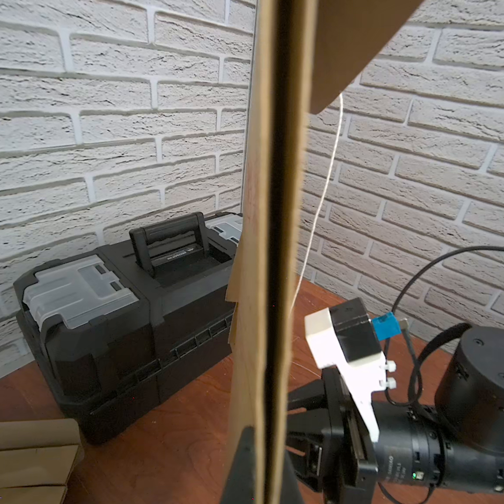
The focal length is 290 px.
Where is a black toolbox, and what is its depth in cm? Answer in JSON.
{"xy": [126, 312], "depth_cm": 35.3}
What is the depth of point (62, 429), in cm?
36.2
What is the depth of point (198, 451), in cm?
40.8
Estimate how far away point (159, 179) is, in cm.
60.9
